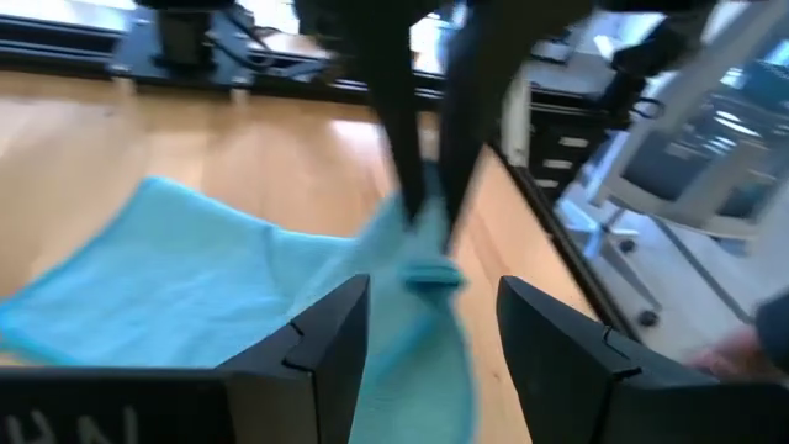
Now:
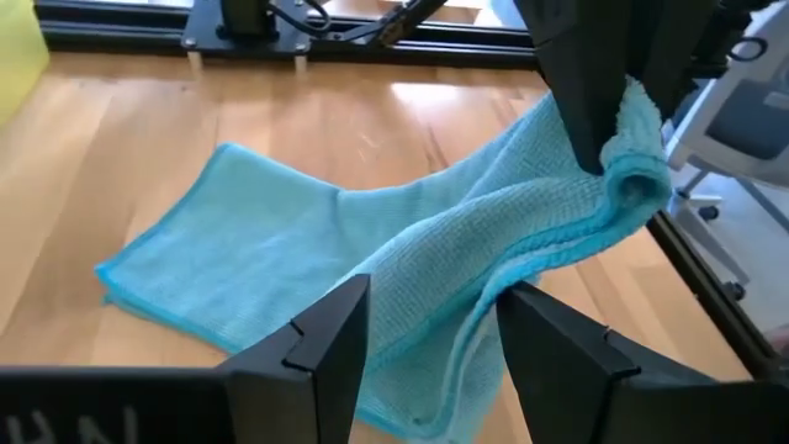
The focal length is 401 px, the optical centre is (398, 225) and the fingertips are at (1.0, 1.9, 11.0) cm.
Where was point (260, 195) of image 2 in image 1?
[188, 232]
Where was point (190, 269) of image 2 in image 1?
[101, 311]
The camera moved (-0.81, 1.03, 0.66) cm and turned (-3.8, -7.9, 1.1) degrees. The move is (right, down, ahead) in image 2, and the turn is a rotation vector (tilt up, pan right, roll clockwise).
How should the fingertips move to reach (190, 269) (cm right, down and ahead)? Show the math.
Same point in image 1: (101, 311)
Lens distortion: small, but there's too little parallax to triangulate reliably
Depth by eye ≈ 26.7 cm
Right of the camera ≈ -14.0 cm
Down from the camera ≈ 2.9 cm
Offset = (right, down, depth) - fingertips = (-14.0, 2.9, 26.7) - (1.0, 1.9, 11.0) = (-15.0, 1.0, 15.7) cm
Between the fingers? no
